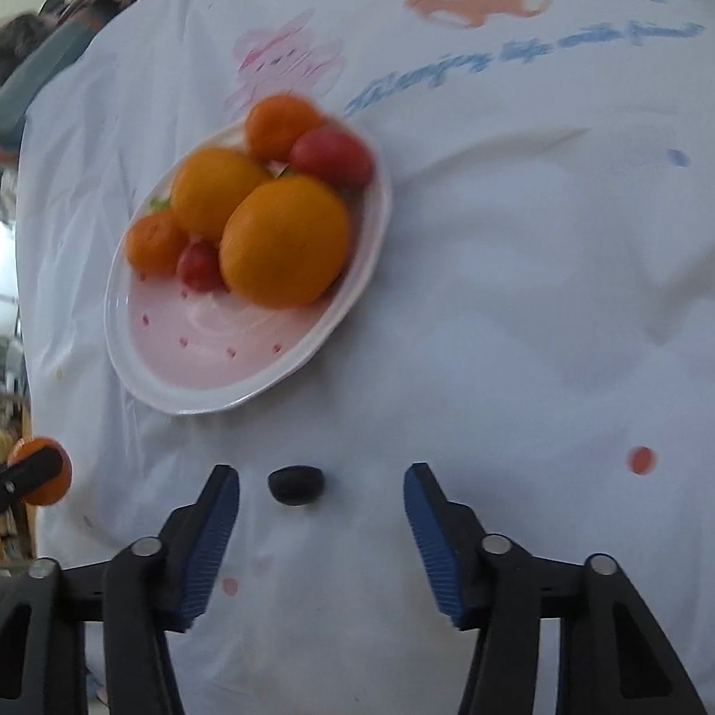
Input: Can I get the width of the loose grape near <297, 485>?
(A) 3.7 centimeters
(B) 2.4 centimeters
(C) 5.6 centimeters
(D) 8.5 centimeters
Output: (B)
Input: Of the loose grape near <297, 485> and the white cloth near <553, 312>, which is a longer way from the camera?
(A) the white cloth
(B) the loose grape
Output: (B)
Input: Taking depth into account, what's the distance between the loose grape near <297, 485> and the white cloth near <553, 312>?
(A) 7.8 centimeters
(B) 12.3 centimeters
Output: (B)
